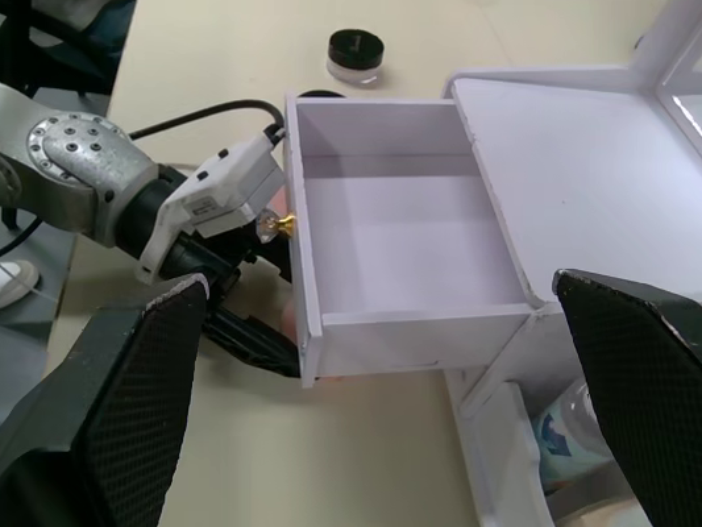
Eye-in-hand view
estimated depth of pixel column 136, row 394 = 68 millimetres.
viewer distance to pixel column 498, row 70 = 300 millimetres.
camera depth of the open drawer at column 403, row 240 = 279 millimetres.
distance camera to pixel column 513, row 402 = 246 millimetres.
